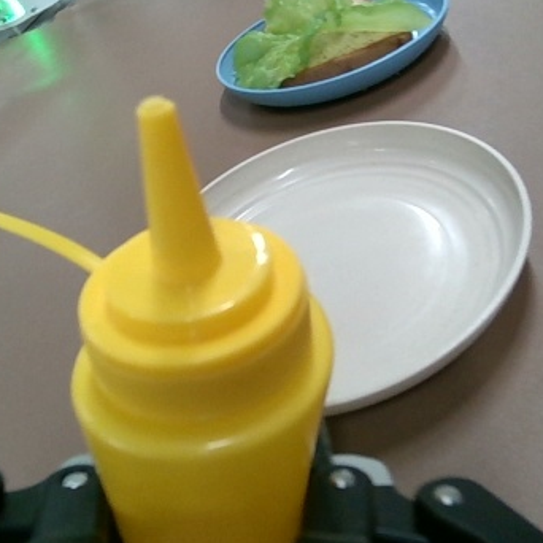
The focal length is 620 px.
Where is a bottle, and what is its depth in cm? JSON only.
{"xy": [199, 381], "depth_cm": 8.6}
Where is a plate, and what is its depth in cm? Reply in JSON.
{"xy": [405, 53], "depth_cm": 43.9}
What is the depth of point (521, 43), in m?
0.441
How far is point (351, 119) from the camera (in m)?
0.437
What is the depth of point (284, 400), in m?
0.094
